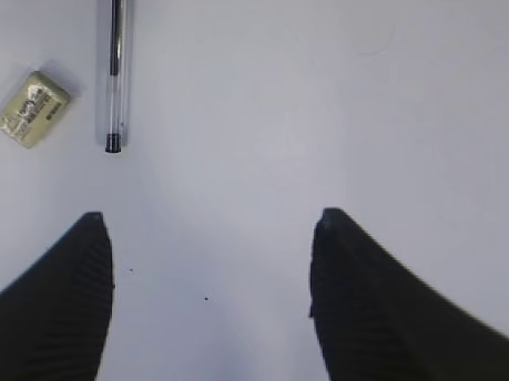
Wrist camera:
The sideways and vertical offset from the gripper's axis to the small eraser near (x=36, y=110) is 3.2 in to the left and 1.4 in down.
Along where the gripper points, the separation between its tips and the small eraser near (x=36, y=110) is 5.6 in.
